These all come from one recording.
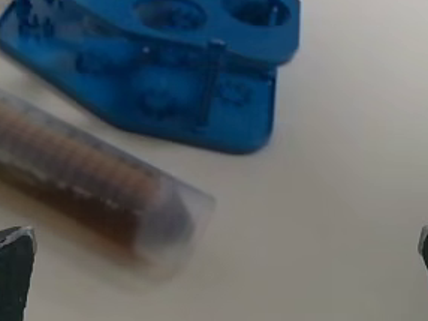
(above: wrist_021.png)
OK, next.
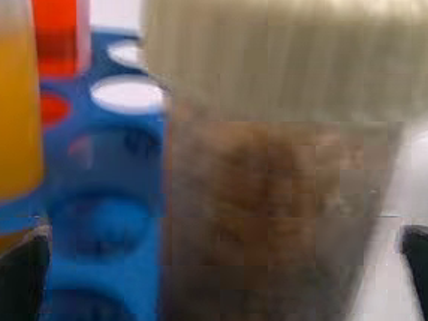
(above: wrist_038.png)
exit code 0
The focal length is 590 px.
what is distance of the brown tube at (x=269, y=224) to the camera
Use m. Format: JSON {"value_m": 0.073}
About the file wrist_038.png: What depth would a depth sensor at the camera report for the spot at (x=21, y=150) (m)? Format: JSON {"value_m": 0.151}
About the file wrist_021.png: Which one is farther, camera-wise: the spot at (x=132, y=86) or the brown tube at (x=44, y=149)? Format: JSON {"value": "spot at (x=132, y=86)"}
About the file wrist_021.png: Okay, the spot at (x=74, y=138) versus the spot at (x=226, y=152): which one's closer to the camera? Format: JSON {"value": "spot at (x=74, y=138)"}
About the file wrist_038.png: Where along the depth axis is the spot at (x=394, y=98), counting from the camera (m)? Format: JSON {"value_m": 0.067}
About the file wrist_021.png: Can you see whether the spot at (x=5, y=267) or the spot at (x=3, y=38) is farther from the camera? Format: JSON {"value": "spot at (x=3, y=38)"}
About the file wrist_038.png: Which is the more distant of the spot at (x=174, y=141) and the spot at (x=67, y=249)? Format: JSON {"value": "spot at (x=67, y=249)"}
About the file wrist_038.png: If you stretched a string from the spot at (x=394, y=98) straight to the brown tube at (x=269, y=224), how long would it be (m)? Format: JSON {"value_m": 0.021}
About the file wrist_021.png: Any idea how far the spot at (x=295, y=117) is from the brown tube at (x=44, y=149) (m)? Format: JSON {"value_m": 0.119}
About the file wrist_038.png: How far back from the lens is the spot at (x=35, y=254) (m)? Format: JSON {"value_m": 0.094}
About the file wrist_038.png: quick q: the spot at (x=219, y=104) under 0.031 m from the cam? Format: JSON {"value": false}
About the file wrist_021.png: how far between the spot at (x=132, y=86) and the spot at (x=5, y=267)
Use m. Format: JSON {"value_m": 0.165}
